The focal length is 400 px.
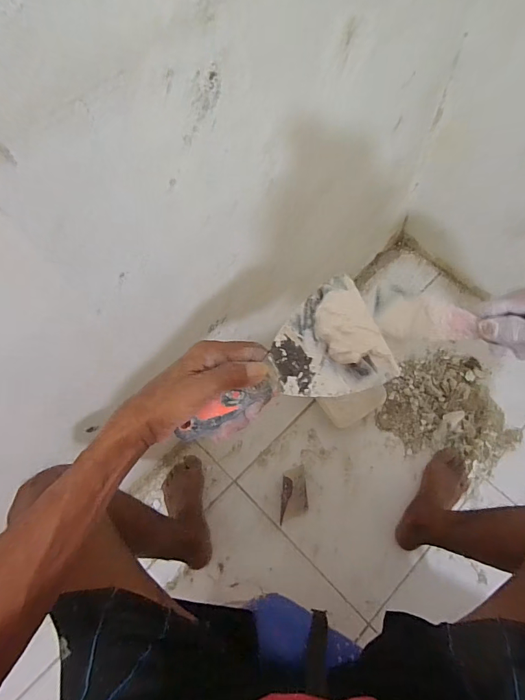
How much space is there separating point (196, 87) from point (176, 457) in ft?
2.493

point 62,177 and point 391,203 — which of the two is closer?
point 62,177

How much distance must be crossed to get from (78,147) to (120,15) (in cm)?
10.1

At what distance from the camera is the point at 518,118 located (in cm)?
72.7

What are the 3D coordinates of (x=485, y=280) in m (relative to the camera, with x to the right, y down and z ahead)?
(0.585, -0.176, 0.998)

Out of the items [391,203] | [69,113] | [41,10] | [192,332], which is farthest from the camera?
[391,203]

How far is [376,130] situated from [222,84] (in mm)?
389

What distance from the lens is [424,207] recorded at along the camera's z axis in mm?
991

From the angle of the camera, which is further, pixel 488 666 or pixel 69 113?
pixel 488 666

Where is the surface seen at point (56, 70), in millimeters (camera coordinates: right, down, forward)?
(-146, -200, 312)

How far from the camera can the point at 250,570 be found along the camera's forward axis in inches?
32.76

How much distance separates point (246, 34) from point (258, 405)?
34.7 centimetres

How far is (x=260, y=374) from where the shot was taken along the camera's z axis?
1.093 feet

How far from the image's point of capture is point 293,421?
37.62 inches

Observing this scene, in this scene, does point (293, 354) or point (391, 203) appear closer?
point (293, 354)

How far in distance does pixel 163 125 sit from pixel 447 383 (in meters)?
0.818

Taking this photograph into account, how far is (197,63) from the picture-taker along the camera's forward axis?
0.380m

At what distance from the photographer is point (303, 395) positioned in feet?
1.087

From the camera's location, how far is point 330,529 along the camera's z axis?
846 mm

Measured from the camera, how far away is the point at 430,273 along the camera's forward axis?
108.8cm

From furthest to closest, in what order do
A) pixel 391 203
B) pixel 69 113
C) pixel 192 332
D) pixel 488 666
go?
1. pixel 391 203
2. pixel 192 332
3. pixel 488 666
4. pixel 69 113

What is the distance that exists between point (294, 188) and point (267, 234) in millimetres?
79

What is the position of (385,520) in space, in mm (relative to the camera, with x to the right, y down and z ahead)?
(277, 384, 844)
